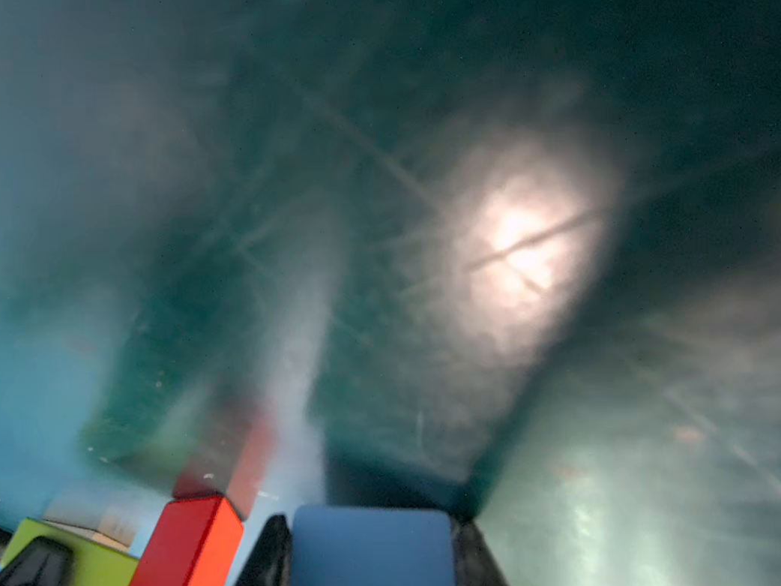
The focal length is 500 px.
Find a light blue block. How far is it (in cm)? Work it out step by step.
Pixel: (372, 563)
Edge pixels: (290, 575), (454, 579)
Apparent size = √((454 - 290)² + (579 - 575)²) = 164 px
Real size ≈ 2.7 cm
Distance = focal length · real size / apparent size = 500 · 2.7 / 164 = 8.2 cm
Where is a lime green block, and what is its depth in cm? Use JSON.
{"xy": [102, 566], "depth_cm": 16.4}
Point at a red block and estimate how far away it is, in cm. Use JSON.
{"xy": [181, 572], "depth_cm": 12.9}
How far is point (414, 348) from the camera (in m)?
0.061
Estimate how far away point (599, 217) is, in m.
0.041
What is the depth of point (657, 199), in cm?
3.8
